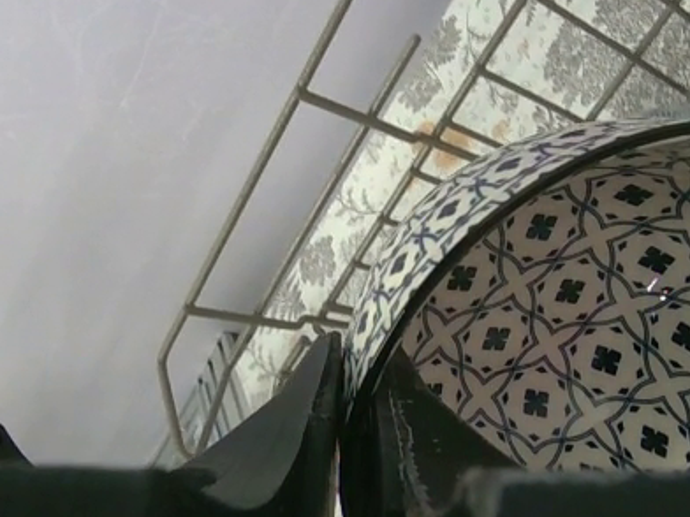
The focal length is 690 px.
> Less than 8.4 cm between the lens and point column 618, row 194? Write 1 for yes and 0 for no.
0
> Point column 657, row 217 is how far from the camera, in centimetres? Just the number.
17.0
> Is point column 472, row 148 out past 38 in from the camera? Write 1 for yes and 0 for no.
0
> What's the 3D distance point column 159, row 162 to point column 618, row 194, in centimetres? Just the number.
56.9
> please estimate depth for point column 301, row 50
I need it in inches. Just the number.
25.6
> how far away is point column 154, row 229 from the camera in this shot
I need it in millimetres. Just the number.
716
